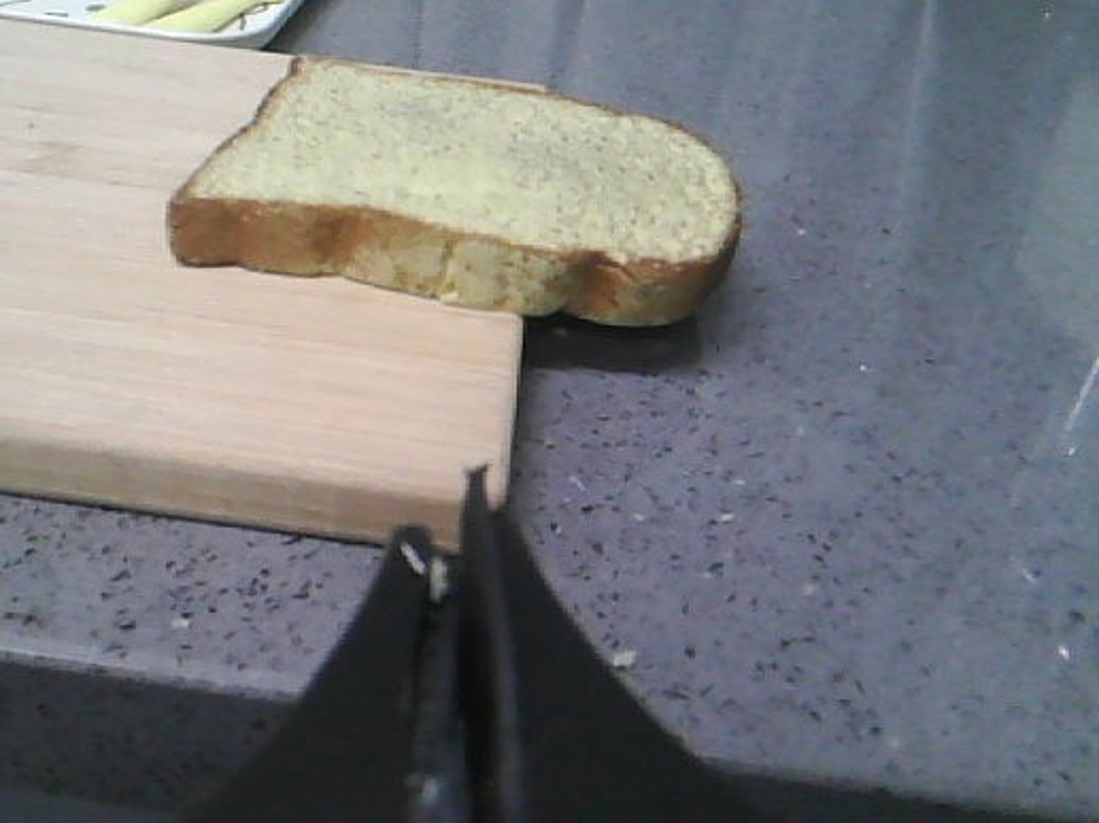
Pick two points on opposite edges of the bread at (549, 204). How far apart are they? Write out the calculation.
True size ≈ 14.2 cm
Endpoints: (213, 154), (739, 233)
Size in pixels = √((739 - 213)² + (233 - 154)²) = 532 px
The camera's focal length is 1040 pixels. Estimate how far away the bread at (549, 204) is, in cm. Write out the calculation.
Depth = focal length · true size / size in pixels = 1040 · 14.2 / 532 = 27.8 cm
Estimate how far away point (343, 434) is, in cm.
21.3
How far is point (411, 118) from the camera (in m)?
0.32
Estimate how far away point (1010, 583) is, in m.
0.21
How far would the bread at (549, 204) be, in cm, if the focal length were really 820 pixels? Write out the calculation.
Depth = focal length · true size / size in pixels = 820 · 14.2 / 532 = 21.9 cm
